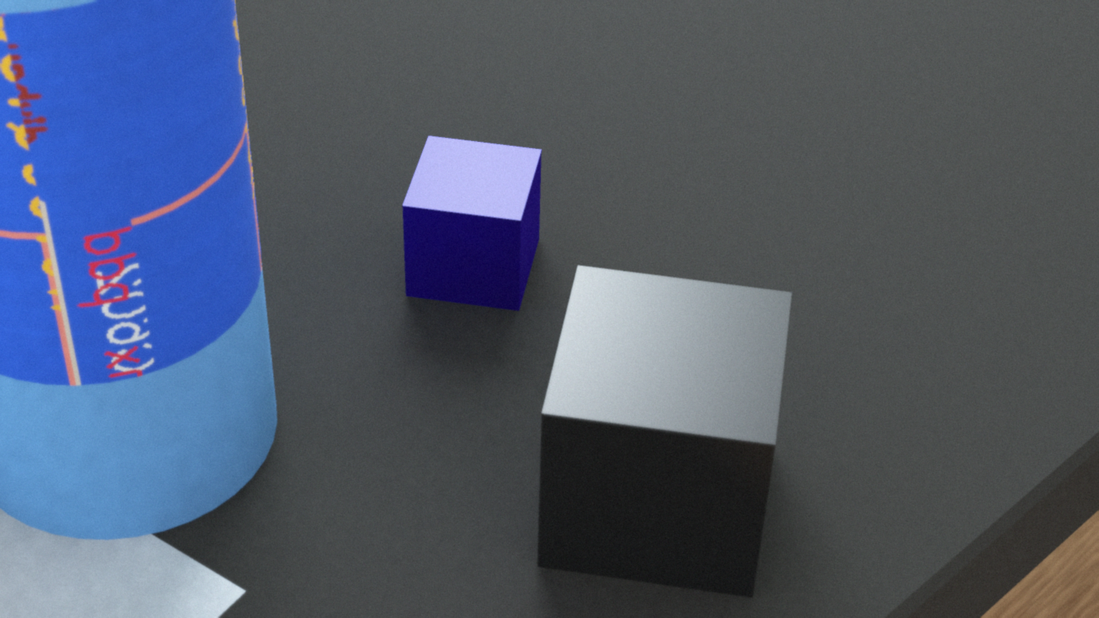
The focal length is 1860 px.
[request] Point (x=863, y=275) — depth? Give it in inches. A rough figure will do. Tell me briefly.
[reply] Its depth is about 16 in.
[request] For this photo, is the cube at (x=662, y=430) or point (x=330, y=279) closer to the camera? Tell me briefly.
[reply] The cube at (x=662, y=430) is in front.
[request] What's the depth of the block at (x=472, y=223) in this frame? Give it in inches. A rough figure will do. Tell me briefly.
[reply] 15 in or so.
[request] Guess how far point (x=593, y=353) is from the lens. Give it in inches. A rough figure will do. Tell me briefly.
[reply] Roughly 13 in.
